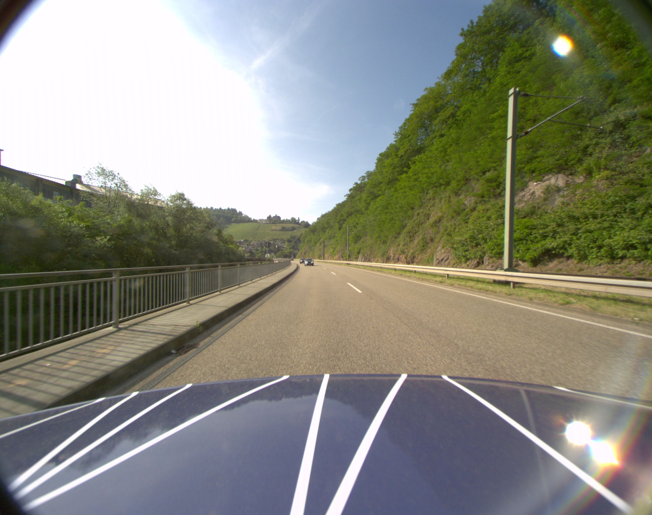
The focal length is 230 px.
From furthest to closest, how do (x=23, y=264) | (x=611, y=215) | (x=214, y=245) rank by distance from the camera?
(x=214, y=245), (x=23, y=264), (x=611, y=215)

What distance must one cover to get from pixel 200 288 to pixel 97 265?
23.7m

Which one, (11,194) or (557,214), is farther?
(11,194)

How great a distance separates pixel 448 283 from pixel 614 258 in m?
8.05

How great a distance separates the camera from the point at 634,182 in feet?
37.7

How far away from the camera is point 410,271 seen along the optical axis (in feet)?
53.5

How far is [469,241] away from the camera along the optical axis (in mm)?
20046

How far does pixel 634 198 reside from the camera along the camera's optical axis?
1095 centimetres

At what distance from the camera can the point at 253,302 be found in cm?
885

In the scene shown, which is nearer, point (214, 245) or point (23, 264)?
point (23, 264)

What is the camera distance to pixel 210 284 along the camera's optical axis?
28.2 feet

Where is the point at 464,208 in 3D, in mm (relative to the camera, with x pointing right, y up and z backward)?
(14861, 5545, -24753)

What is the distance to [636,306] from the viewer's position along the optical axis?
17.2 ft

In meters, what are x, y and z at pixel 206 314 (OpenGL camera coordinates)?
(-3.39, -1.53, -6.41)

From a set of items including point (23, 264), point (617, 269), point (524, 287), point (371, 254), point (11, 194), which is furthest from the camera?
point (371, 254)

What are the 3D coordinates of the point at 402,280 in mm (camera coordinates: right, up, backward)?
(5200, -1383, -15900)

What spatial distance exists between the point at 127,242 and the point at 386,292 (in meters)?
31.0

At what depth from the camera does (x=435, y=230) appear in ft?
97.2

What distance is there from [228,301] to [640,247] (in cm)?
1756

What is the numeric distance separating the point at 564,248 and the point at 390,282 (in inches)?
390

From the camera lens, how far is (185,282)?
22.9 feet

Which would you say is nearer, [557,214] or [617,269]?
[617,269]

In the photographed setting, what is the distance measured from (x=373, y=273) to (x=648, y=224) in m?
16.3
